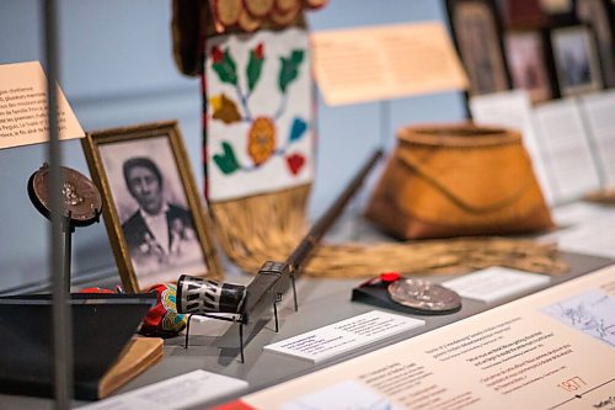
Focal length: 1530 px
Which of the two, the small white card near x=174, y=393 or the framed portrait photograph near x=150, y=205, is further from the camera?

The framed portrait photograph is more distant.

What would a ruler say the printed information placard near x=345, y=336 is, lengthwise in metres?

I make the printed information placard near x=345, y=336 about 0.16 m.

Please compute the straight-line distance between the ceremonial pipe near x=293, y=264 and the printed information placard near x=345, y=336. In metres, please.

Best guess: 0.16 m.

